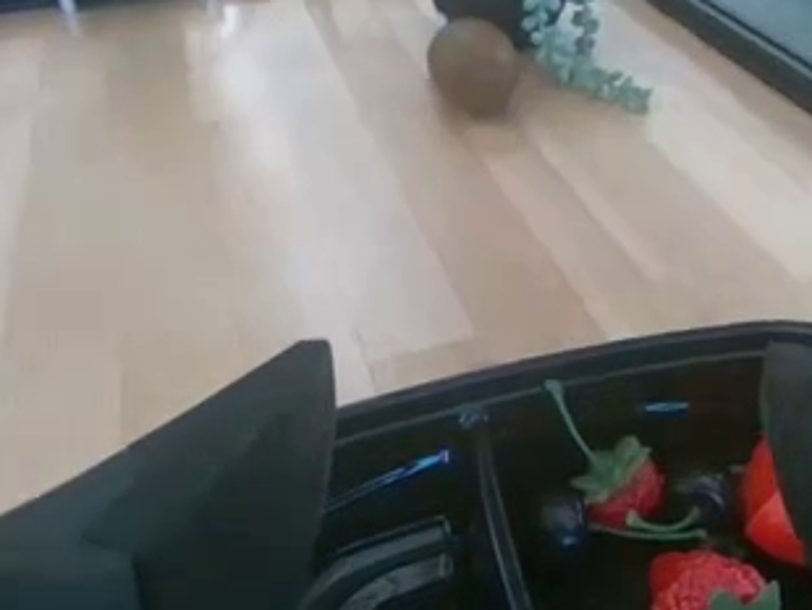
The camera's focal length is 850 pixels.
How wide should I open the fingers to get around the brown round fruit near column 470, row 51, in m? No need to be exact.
Approximately 0.05 meters.
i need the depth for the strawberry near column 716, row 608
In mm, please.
I'd say 218 millimeters.
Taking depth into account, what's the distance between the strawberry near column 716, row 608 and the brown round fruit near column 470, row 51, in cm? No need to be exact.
That's roughly 34 centimeters.
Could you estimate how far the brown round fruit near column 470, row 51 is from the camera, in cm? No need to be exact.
48 centimeters.
